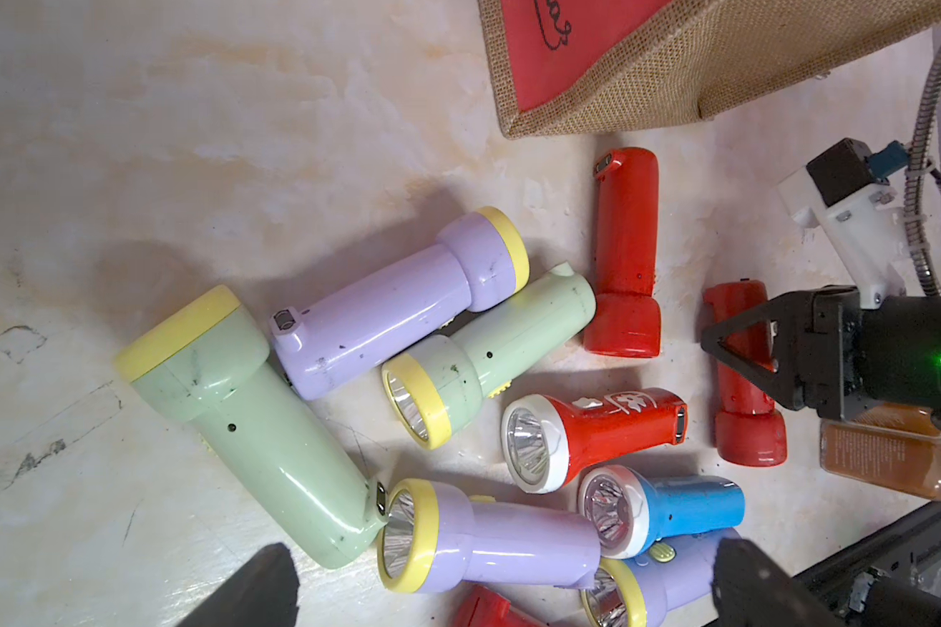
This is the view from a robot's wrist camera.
Input: What's the horizontal offset of the bag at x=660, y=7 from the tool tip in this view?
Output: Right: 2.5 inches
Input: how much do we shift the wrist sideways to center the fingers on the lilac flashlight at x=335, y=337
Output: Left: 2.7 inches
Input: To aim the TCP right at the bag, is that up or down in the image?
Output: Up
Input: gripper pushed 7.9 inches where it points... still short of the bag?
Output: No
Input: Quick check: fingertips to the lilac flashlight at x=335, y=337, along the approach axis, how far?
Output: 4.4 inches
